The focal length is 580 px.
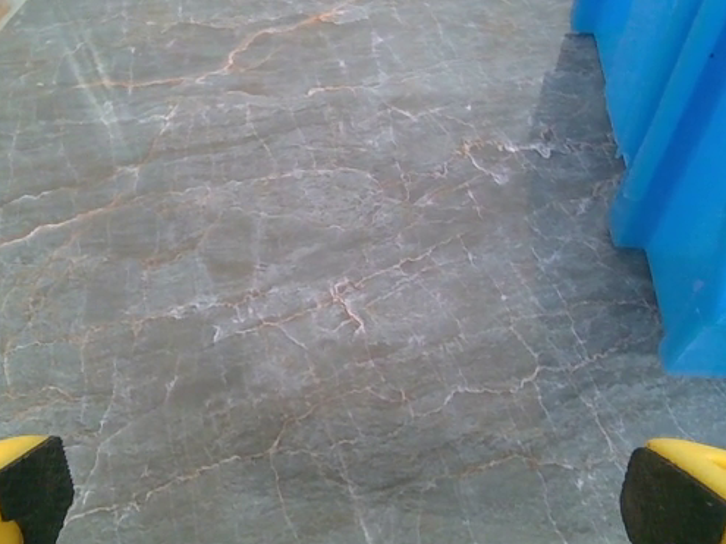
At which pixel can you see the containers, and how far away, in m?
[707, 192], 0.148 m

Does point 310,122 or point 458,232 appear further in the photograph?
point 310,122

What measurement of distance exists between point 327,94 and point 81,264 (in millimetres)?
133

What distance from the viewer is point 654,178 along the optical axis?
173mm

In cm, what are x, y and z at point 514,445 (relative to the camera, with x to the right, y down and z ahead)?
(4.3, 5.0, 16.8)

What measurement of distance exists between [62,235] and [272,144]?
94 millimetres

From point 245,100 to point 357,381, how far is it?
0.155 m

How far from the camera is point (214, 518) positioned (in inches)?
6.26

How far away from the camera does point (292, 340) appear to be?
0.192 metres

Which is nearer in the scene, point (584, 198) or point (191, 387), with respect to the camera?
point (191, 387)

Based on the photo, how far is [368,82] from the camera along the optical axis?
27.3 centimetres

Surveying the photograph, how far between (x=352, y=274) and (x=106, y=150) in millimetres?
133

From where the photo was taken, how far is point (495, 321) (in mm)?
193

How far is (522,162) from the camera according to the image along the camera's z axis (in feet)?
0.776

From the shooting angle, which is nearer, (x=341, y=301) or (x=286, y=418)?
(x=286, y=418)

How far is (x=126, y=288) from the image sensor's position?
0.678 ft

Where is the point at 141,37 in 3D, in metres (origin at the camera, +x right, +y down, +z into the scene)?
(-0.122, -0.129, 0.308)

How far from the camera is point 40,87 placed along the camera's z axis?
0.933 ft
